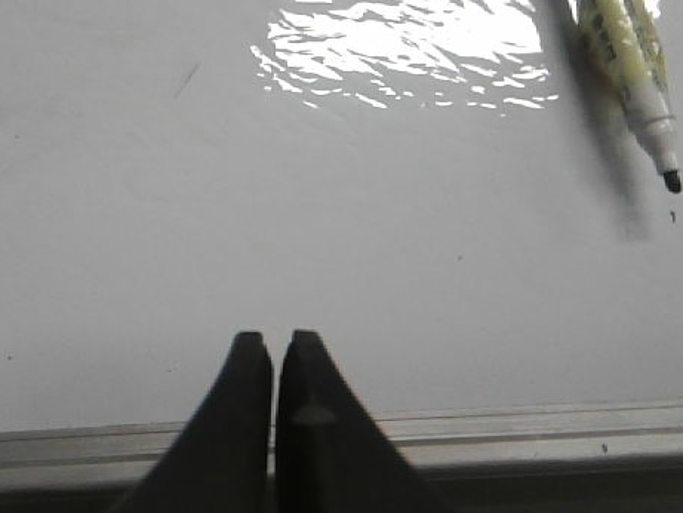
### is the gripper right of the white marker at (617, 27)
no

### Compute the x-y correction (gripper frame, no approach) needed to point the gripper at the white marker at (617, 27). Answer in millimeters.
It's 126mm to the right and 29mm up in the gripper's frame.

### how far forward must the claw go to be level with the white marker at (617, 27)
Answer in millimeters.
170mm from the fingertips.

